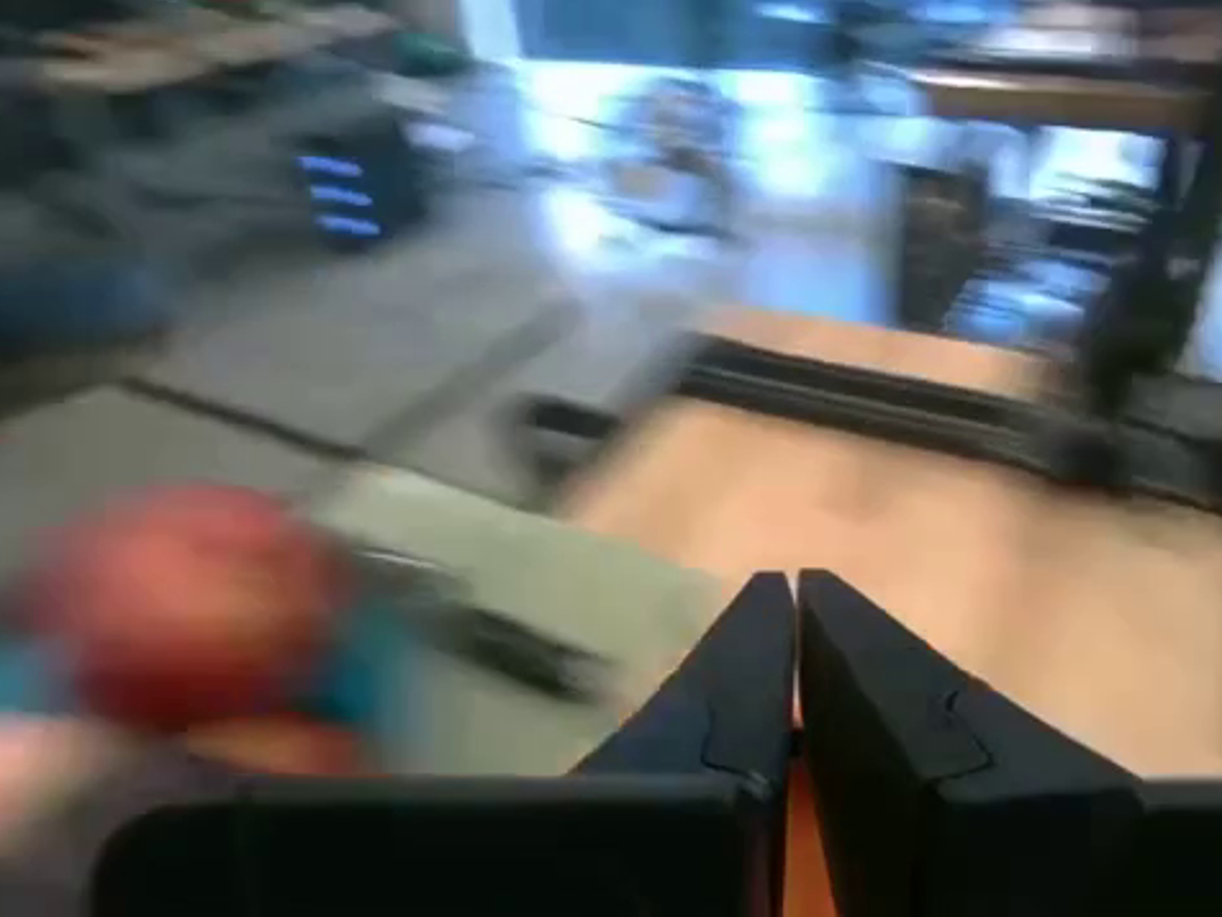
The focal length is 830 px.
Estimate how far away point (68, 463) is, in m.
2.420
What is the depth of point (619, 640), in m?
0.358
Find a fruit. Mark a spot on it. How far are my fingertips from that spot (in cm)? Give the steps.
Where the fingertips would meet: at (804, 608), depth: about 11.0 cm
Fruit: at (183, 594), depth: about 24.2 cm
Ahead = object depth - fingertip depth = 24.2 - 11.0 = 13.2 cm
Right of the fingertips: about -17.0 cm
Down from the fingertips: about 2.0 cm
Distance = sqrt(ahead^2 + right^2 + down^2) = sqrt(13.2^2 + (-17.0)^2 + 2.0^2) = 21.6 cm
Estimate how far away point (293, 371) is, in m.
2.807
